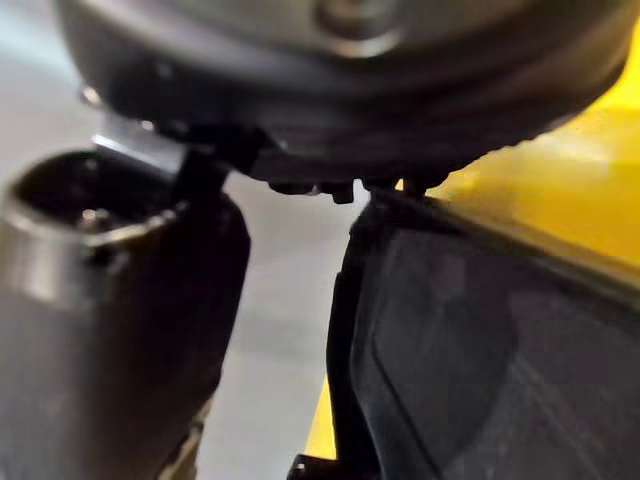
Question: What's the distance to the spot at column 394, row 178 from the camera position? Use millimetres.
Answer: Around 80 mm.

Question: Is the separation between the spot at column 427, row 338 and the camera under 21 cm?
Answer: Yep.

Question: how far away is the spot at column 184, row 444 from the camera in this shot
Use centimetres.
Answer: The camera is 6.2 cm from the spot at column 184, row 444.

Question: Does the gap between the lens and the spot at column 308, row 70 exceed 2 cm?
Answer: Yep.

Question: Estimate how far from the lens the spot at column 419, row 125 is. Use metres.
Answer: Roughly 0.054 m from the viewpoint.

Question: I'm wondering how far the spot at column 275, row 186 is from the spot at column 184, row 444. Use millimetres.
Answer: It comes to 72 mm.

